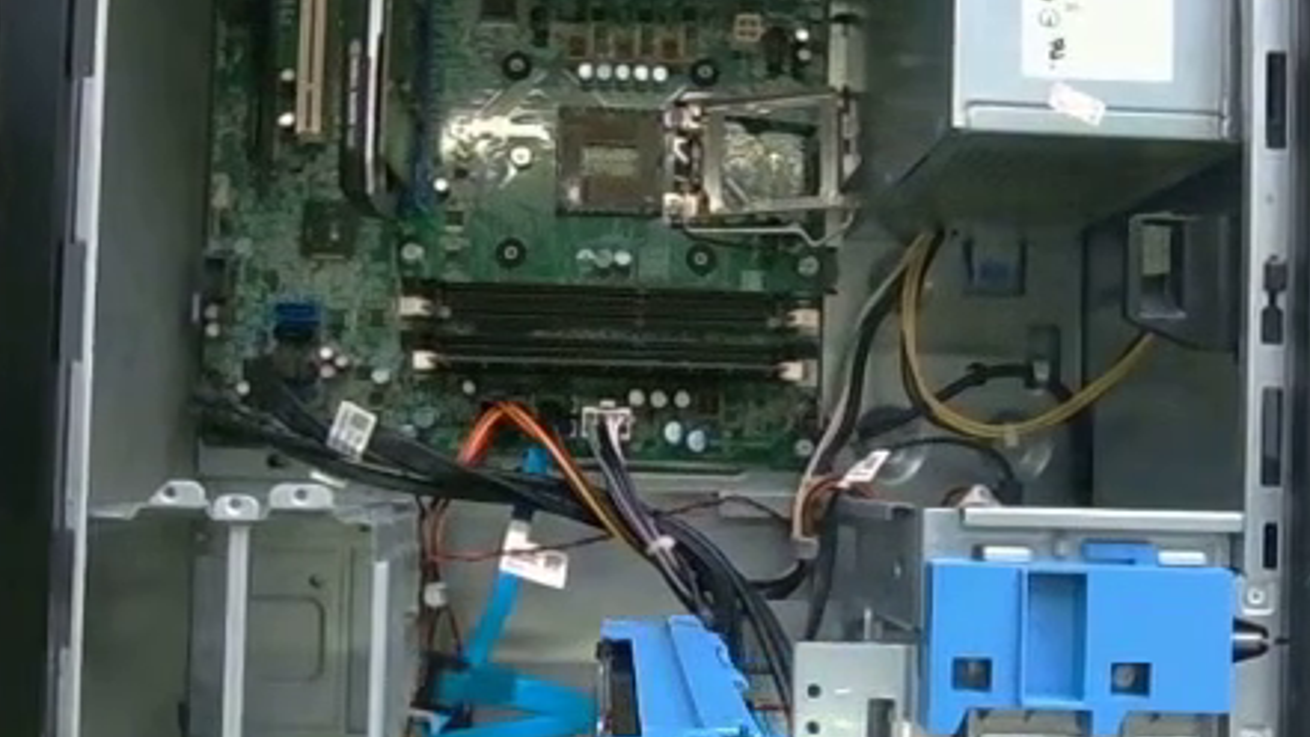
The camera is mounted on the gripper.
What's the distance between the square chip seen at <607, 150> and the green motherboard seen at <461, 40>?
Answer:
7.3 cm
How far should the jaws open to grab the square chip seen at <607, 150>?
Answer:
4.0 cm
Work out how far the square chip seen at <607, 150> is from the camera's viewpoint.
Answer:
46.5 cm
